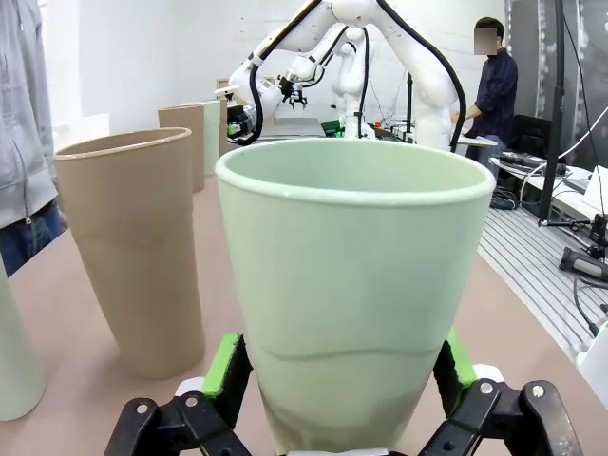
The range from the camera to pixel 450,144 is 36.8 inches.
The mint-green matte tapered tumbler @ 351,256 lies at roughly 2.5 inches from the camera.
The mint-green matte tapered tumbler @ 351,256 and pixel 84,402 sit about 9.1 inches from each other.
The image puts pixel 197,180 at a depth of 24.6 inches.
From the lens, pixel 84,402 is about 7.3 inches away.
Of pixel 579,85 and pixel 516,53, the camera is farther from pixel 516,53.
